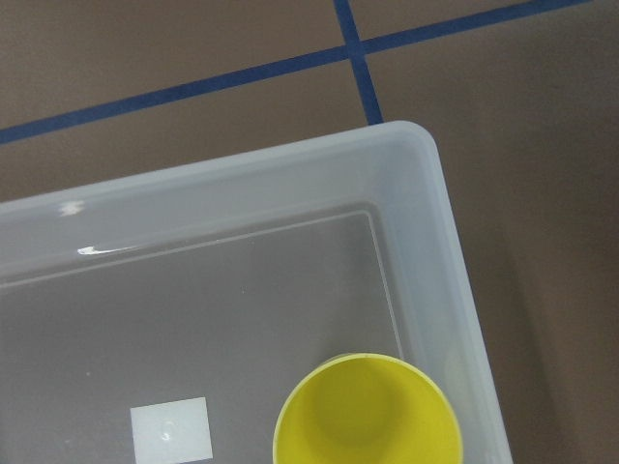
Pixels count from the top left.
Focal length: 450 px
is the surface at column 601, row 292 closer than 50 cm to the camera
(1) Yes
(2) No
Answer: 1
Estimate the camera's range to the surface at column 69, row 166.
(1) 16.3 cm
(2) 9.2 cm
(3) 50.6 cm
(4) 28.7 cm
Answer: 4
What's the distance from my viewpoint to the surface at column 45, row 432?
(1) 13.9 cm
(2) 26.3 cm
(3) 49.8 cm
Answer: 2
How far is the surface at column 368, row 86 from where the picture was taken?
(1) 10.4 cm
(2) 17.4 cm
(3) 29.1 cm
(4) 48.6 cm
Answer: 3
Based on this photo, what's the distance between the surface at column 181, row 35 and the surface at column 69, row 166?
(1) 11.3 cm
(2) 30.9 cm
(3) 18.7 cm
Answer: 1
